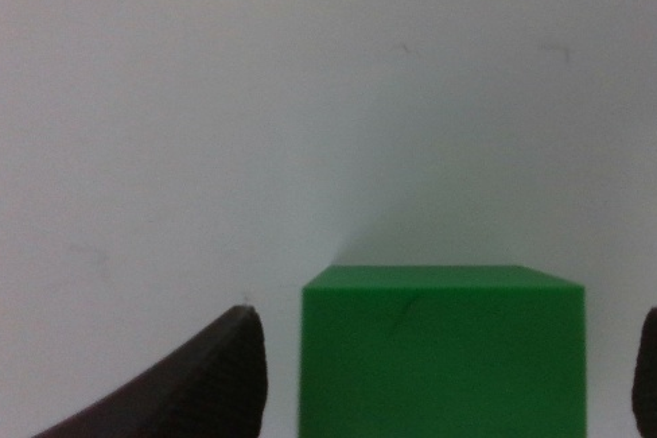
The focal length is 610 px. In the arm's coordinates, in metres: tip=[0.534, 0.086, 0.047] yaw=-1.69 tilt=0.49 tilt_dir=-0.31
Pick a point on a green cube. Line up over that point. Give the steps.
Green cube: at (443, 349)
Spot straight below the gripper: (444, 362)
Error right in the picture ~ -0.001 m
Error up in the picture ~ 0.004 m
Picture right, in the arm's axes = (cos(yaw), sin(yaw)) = (cos(-1.69), sin(-1.69)) = (-0.119, -0.993)
Picture up, in the arm's axes = (-sin(yaw), cos(yaw)) = (0.993, -0.119)
Move = error right * picture right + error up * picture up = -0.001 * (-0.119, -0.993) + 0.004 * (0.993, -0.119) = (0.004, 0.001) m
Target = tip + move = (0.534, 0.086) + (0.004, 0.001) = (0.538, 0.087) m
Distance to move = sqrt(0.004**2 + 0.001**2) = 0.004 m
Lined up before the move (within 0.02 m)? 0.004 < 0.02, so yes
